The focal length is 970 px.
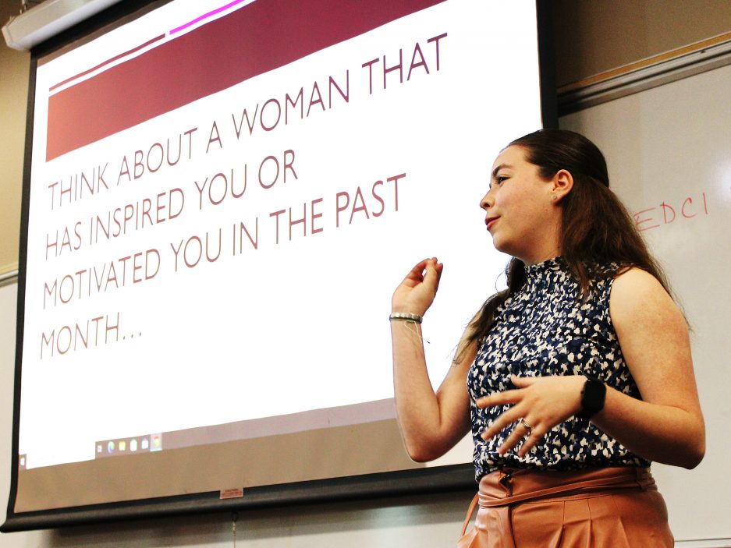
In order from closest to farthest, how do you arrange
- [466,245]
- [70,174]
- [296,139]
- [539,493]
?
[539,493]
[466,245]
[296,139]
[70,174]

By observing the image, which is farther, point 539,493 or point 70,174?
point 70,174

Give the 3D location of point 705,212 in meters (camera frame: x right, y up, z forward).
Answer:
(0.71, 0.13, 2.02)

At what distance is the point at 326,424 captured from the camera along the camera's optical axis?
2401 mm

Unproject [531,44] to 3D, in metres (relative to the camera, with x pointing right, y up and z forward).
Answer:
(0.38, 0.52, 2.20)

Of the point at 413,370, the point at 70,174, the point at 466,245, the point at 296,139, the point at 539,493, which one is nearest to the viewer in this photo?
the point at 539,493

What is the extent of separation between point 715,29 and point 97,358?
1.98 m

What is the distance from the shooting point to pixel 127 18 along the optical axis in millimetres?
3288

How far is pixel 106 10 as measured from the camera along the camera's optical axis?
3.37 m

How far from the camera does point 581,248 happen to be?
1.16 metres

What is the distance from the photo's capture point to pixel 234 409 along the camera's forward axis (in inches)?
102

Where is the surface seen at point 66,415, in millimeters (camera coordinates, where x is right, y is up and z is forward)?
(-927, -438, 3012)

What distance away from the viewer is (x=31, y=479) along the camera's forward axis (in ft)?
9.99

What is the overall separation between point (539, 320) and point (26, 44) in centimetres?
294

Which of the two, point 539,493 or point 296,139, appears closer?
point 539,493

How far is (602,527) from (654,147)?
1.31 m

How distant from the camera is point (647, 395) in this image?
1.03m

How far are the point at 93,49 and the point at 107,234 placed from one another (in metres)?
0.72

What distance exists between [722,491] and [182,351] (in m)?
1.52

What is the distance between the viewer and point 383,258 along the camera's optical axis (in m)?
2.38

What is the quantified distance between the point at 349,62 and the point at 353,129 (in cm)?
20

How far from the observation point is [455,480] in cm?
213

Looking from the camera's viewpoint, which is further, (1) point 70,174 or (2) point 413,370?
(1) point 70,174
